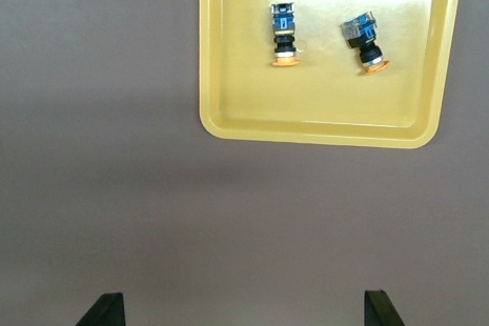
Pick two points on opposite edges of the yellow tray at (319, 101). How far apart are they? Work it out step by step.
Real span ≈ 33.0 cm
Edges: (200, 36), (449, 47)
Span in pixels = √((449 − 200)² + (47 − 36)²) = 249 px
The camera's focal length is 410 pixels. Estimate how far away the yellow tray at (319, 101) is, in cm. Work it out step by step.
Depth = focal length × real span / span in pixels = 410 × 33.0 / 249 = 54.3 cm
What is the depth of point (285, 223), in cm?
63.9
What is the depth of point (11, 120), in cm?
61.5
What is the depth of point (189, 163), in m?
0.620
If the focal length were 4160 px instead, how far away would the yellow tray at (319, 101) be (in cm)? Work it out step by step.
Depth = focal length × real span / span in pixels = 4160 × 33.0 / 249 = 551.3 cm
